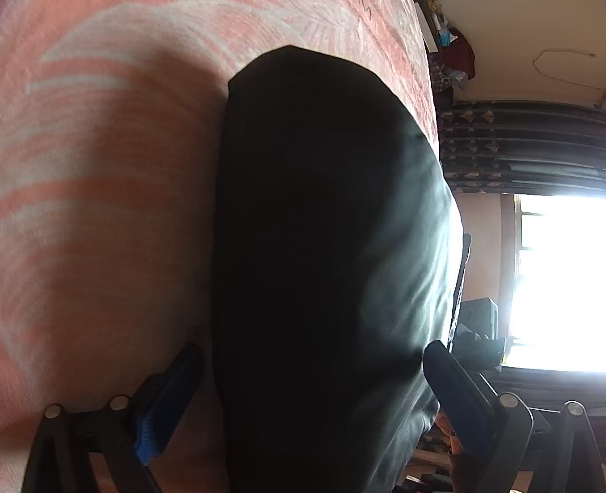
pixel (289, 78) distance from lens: 0.088 m.
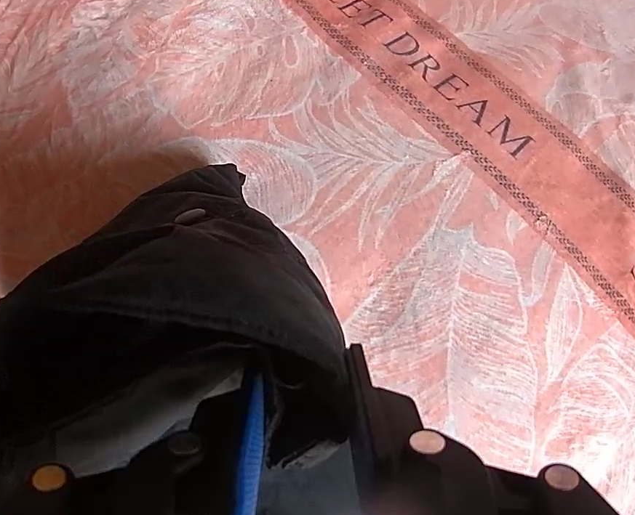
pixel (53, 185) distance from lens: 0.424 m.
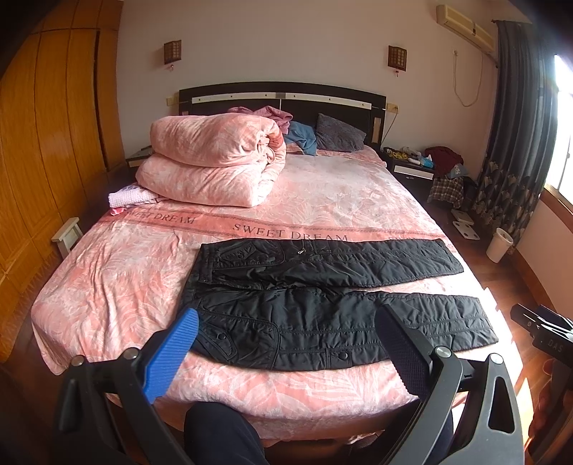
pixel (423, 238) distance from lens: 0.804 m.
